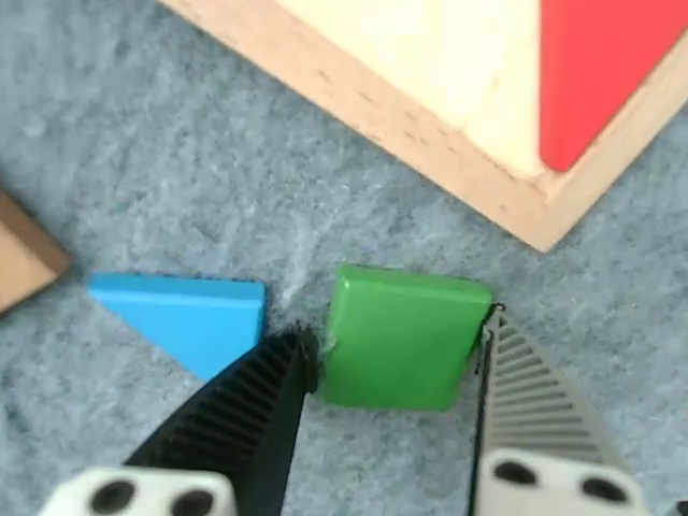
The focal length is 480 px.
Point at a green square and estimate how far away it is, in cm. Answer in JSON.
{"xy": [402, 328], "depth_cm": 11.0}
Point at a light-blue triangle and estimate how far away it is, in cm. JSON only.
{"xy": [206, 321], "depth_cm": 10.2}
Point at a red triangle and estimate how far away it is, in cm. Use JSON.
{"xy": [600, 45], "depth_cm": 8.4}
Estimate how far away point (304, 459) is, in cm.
14.0
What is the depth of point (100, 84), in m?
0.09
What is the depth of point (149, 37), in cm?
8.4
